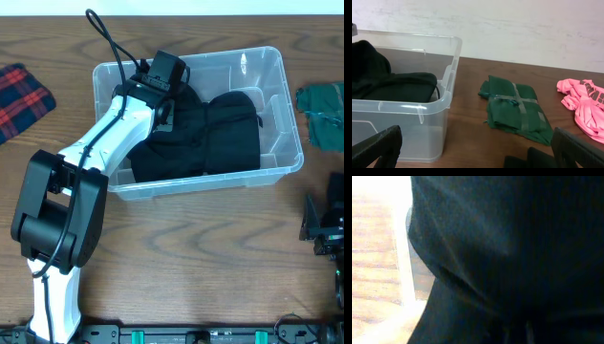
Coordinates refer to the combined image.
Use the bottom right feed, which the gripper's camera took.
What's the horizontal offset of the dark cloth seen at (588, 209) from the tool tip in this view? Right by 0.039 metres
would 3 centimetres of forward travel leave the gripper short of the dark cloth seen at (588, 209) Yes
